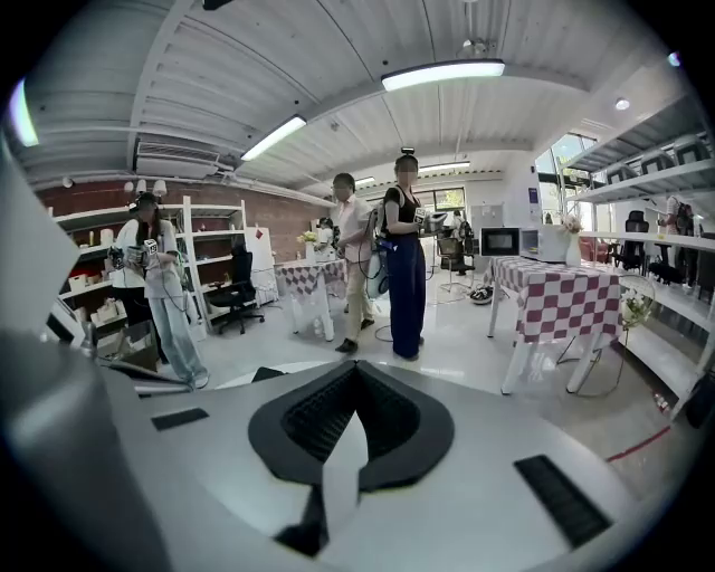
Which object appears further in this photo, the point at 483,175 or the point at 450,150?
the point at 483,175

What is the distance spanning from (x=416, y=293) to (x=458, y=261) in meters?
2.480

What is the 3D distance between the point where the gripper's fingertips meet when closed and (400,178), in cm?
130.4

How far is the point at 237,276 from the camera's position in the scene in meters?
2.214

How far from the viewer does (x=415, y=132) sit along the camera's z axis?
2334 millimetres

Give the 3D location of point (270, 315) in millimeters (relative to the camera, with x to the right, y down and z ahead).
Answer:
(-1384, 537, 2500)

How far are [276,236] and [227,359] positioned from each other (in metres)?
3.401

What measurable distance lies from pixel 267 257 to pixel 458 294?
3645 millimetres

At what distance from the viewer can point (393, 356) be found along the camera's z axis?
1.363m

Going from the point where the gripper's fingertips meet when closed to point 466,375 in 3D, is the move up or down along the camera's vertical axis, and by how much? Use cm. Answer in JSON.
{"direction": "down", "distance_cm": 63.5}

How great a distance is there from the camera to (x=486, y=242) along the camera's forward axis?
1.214 meters

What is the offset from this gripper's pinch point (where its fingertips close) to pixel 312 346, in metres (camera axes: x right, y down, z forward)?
(-0.449, 0.600, 1.501)

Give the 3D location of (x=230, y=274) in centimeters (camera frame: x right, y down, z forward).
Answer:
(-229.8, -14.2, 264.3)

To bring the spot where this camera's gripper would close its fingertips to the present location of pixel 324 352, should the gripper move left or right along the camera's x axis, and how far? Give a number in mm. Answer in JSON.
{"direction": "left", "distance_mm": 303}

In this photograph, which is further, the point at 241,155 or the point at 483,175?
the point at 483,175

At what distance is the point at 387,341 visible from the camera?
1.608 meters

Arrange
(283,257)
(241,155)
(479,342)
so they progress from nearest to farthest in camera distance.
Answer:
1. (479,342)
2. (241,155)
3. (283,257)

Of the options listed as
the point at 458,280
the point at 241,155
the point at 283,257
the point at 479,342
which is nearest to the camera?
the point at 479,342

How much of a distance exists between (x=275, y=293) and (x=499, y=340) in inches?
143.29

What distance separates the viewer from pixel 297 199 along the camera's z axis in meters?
4.573

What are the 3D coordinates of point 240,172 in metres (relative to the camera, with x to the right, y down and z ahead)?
(-2.523, -2.370, 2.841)

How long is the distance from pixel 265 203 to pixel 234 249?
208.9cm

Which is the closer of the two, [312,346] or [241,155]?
[312,346]

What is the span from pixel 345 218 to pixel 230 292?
6.747 feet

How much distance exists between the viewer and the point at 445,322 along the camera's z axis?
1.829m

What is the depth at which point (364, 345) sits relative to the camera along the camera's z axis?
1565mm

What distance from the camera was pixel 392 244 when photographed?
45.33 inches
